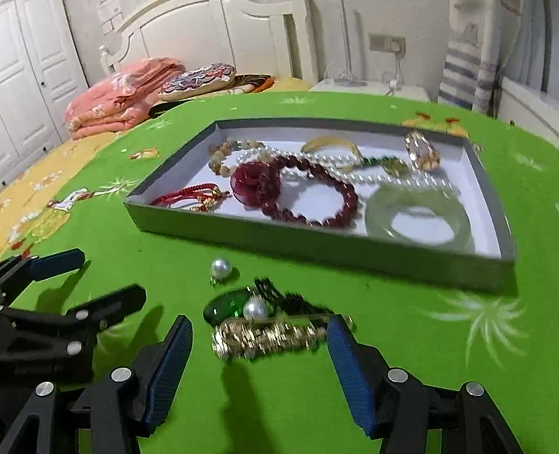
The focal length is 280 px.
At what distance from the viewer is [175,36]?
4.212ft

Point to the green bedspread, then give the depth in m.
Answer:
(451, 357), 0.113 m

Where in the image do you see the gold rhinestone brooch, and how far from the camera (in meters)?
(267, 337), 0.134 meters

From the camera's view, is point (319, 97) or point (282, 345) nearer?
point (282, 345)

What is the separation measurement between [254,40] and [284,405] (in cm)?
152.4

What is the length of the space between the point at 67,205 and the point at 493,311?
0.47 meters

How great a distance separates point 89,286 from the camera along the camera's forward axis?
18.4 cm

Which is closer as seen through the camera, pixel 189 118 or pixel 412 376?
pixel 412 376

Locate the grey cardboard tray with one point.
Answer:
[319,248]

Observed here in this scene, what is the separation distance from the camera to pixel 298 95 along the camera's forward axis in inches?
18.90

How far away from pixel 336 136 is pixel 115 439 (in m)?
0.30

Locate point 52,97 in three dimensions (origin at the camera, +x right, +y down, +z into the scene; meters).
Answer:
(-1.819, -1.144, 1.512)

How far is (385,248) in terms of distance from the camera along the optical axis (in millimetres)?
144

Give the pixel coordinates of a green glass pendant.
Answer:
[223,307]

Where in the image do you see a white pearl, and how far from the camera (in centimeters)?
(256, 308), 14.2 centimeters

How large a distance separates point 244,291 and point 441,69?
1379 mm

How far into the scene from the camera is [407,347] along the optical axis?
0.404 feet

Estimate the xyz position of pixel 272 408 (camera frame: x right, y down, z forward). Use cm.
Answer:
(-0.2, 8.5, 11.0)

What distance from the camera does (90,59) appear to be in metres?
1.61

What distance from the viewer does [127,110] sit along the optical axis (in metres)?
1.16

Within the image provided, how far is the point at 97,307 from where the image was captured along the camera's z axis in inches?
4.82

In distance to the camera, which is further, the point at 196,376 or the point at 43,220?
the point at 43,220
